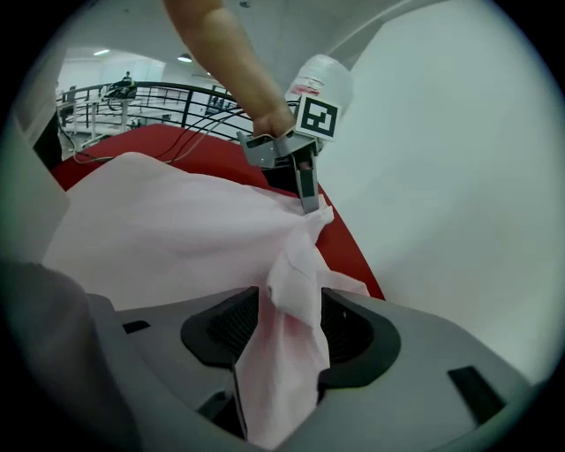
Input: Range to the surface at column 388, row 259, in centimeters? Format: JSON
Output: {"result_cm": 24.9}
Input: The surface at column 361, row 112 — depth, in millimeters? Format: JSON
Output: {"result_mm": 420}
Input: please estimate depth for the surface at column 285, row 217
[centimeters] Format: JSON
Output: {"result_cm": 21.8}
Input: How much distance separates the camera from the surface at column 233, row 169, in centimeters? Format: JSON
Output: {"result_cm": 32.0}
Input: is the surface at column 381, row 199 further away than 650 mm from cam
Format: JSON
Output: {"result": false}
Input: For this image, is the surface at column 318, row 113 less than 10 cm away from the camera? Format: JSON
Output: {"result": false}
